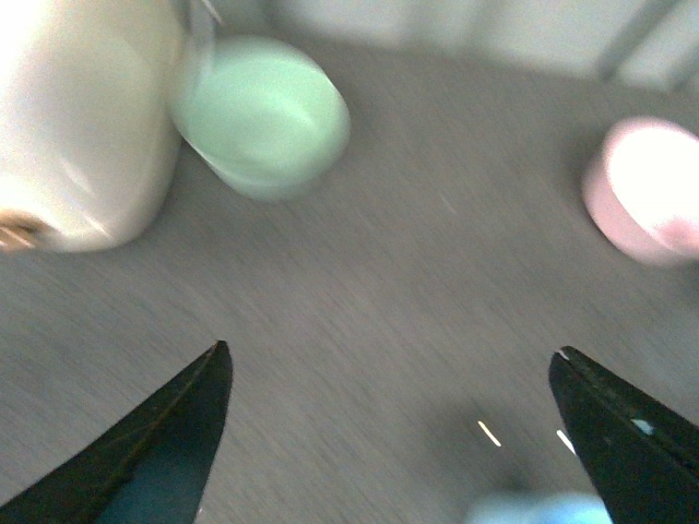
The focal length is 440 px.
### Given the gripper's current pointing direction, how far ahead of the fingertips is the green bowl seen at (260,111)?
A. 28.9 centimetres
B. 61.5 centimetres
A

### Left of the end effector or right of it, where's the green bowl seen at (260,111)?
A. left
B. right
A

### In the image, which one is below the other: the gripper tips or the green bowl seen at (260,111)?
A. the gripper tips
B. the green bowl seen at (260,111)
A

